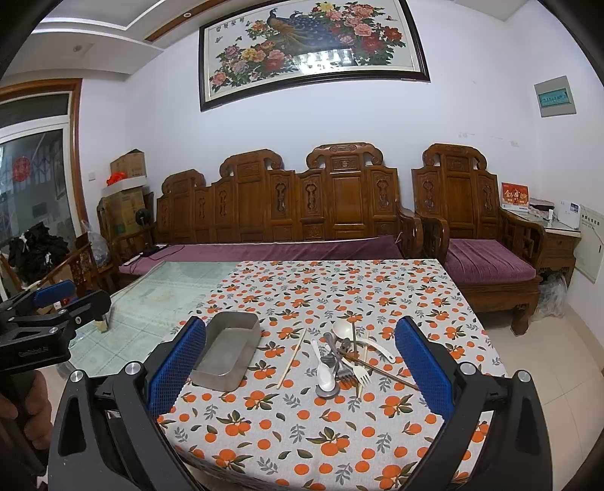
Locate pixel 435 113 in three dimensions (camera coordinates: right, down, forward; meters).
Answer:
(0.934, -0.985, 1.193)

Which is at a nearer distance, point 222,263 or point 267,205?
point 222,263

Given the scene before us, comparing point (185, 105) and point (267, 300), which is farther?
point (185, 105)

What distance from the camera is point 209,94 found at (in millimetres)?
1503

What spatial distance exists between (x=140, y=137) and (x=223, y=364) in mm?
2507

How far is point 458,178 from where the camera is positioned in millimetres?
1260

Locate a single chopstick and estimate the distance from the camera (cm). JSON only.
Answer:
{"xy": [291, 358], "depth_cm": 46.5}

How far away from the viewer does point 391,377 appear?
0.375 metres

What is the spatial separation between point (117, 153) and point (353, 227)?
2.581 meters

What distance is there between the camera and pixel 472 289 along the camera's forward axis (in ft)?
2.767

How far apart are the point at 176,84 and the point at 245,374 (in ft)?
7.862

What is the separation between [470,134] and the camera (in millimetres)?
1160

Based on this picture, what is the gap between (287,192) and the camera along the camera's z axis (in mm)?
1597

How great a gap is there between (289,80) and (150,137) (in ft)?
4.904

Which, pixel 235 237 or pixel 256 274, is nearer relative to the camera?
pixel 256 274

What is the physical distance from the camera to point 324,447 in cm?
26.6

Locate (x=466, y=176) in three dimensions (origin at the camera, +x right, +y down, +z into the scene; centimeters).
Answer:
(114.0, -54.0, 123.8)

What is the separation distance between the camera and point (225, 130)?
1604 millimetres
